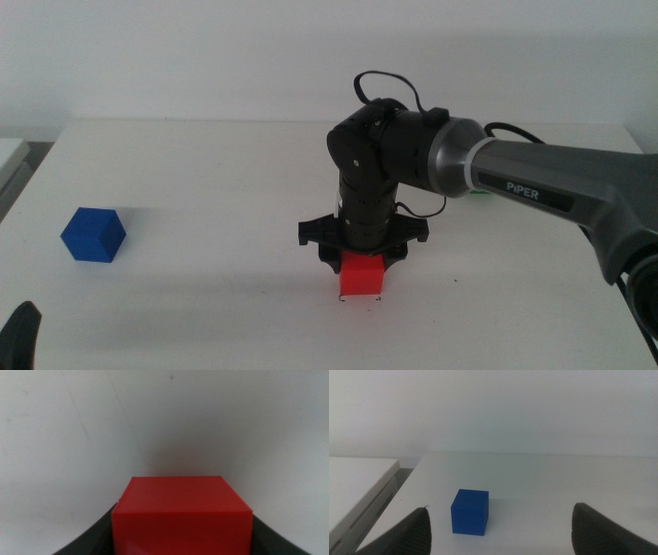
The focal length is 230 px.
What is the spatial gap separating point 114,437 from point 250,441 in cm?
7.7

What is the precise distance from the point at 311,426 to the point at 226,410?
0.049 meters

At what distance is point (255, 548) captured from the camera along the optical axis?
88mm

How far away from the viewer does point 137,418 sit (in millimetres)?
130

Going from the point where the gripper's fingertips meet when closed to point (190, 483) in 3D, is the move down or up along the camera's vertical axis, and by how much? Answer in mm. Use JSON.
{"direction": "up", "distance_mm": 22}

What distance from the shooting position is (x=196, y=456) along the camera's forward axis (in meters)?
0.134

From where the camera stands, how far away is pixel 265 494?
139mm

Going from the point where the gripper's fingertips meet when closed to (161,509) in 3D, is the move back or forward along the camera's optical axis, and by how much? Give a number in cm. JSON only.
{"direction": "back", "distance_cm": 3.4}

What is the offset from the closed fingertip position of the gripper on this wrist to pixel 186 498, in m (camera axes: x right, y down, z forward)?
(0.003, -0.018, -0.022)

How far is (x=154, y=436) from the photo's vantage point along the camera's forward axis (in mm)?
132

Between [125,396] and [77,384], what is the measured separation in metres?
0.027

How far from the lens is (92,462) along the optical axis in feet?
0.442

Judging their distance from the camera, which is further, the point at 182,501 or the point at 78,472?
the point at 78,472

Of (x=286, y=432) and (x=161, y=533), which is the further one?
(x=286, y=432)

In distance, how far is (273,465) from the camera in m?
0.136

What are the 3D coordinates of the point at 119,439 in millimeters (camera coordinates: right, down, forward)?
(-24, -14, 132)

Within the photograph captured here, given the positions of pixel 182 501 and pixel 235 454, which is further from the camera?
pixel 235 454

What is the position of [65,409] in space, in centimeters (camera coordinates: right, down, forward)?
(-5.3, -3.0, 12.9)

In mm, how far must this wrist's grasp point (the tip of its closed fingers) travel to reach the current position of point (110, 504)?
44

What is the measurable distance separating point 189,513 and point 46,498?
9.6 cm

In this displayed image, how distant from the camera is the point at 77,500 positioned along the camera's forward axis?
13.9 cm

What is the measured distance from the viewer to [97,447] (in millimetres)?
133

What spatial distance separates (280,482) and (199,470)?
0.048 m

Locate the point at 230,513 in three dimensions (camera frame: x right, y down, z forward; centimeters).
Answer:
(2.5, 1.8, 8.3)

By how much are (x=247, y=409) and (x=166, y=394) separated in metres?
0.046
